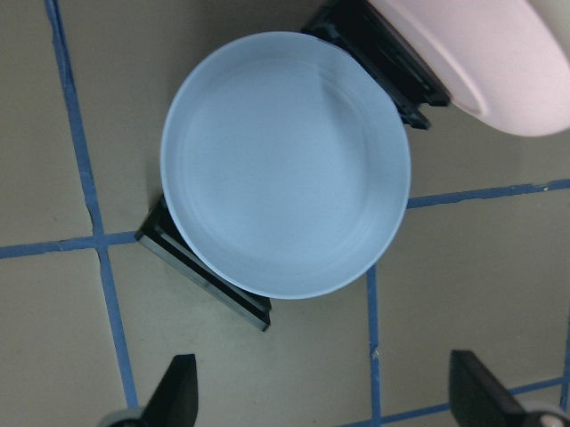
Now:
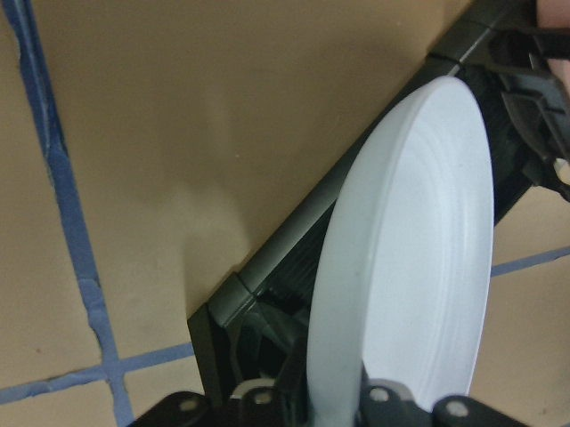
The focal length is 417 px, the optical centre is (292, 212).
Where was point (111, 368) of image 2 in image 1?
[99, 240]
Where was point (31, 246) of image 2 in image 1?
[53, 146]
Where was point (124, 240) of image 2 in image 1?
[107, 148]
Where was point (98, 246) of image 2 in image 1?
[91, 150]
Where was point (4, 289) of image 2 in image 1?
[37, 172]
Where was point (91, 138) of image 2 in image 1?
[88, 81]
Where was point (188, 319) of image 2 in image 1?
[149, 211]
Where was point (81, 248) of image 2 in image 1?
[81, 150]
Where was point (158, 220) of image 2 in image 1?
[128, 136]
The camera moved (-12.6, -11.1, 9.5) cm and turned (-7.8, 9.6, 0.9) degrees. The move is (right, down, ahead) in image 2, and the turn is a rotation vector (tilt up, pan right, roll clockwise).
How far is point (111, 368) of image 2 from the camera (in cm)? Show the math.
Match in image 1: (99, 240)
Lens distortion: small
With the camera's turn undone = (99, 240) rotated by (7.8, -9.6, -0.9) degrees = (6, 187)
Disparity in y = 187 - 368 = -181 px
Pixels from centre = 187 - 212 = -25 px
Depth = (focal length × move down - pixels from centre × move ahead) / disparity = (417 × (-11.1) - (-25) × 9.5) / (-181) = (-4628.7 - (-237.5)) / (-181) = -4391.2 / (-181) = 24.3 cm
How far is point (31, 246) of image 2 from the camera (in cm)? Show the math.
Match in image 1: (53, 146)
Lens distortion: small
With the camera's turn undone = (53, 146) rotated by (7.8, -9.6, -0.9) degrees = (-63, 79)
Disparity in y = 79 - 246 = -167 px
Pixels from centre = 79 - 212 = -133 px
Depth = (focal length × move down - pixels from centre × move ahead) / disparity = (417 × (-11.1) - (-133) × 9.5) / (-167) = (-4628.7 - (-1263.5)) / (-167) = -3365.2 / (-167) = 20.2 cm
